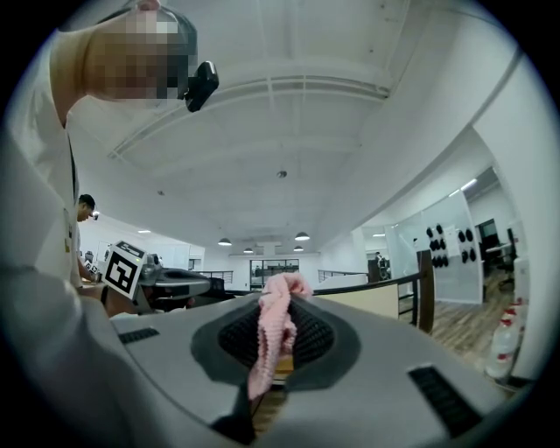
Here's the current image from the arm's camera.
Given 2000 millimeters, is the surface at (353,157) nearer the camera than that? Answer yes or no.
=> No
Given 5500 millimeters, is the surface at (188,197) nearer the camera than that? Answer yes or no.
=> Yes
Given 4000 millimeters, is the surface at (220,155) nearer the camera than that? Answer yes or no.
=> Yes
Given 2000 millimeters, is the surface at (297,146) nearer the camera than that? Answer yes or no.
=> No
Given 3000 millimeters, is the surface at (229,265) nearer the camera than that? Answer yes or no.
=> No
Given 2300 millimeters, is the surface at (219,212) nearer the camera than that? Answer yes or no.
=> No
